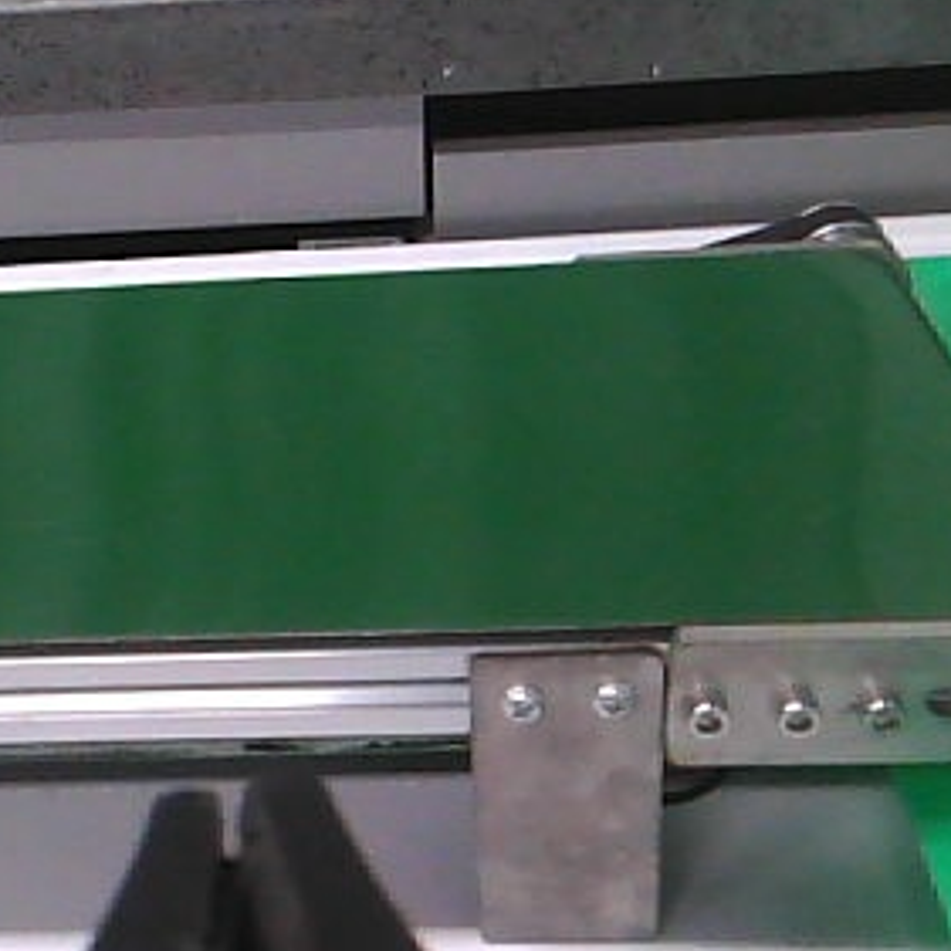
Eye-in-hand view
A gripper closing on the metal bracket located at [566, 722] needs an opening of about 0.032 metres.
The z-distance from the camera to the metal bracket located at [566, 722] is 0.290 metres.
